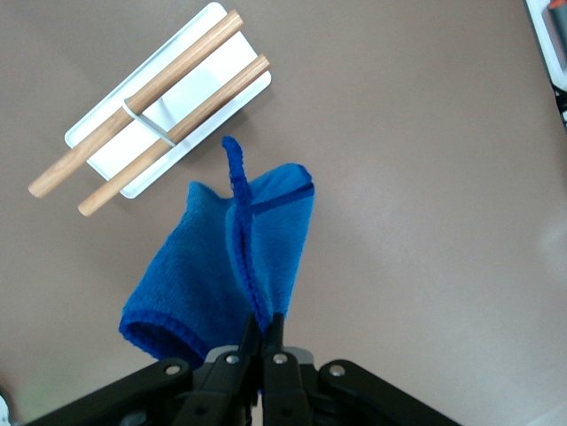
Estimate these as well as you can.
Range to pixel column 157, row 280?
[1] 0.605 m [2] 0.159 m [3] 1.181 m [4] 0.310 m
2
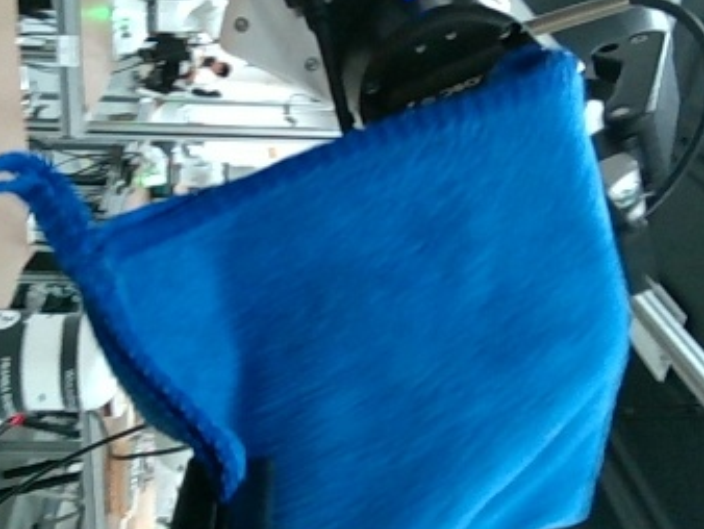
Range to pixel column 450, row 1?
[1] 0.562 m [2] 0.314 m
2
